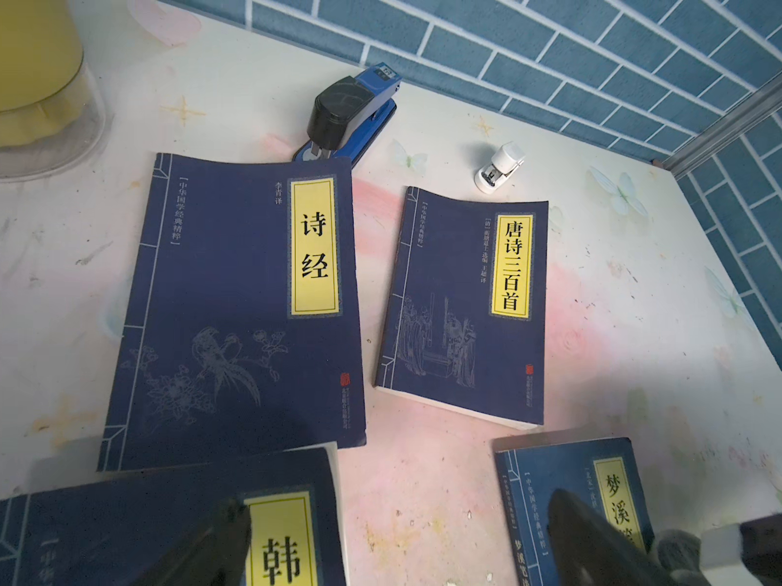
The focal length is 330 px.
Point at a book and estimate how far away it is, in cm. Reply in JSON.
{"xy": [462, 350], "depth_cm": 25.4}
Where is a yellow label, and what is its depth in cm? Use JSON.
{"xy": [315, 285], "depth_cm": 21.0}
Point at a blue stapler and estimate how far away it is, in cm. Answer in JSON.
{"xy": [355, 106], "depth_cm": 23.6}
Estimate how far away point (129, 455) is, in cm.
15.5
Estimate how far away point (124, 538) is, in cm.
13.0
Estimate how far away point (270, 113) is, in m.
0.278
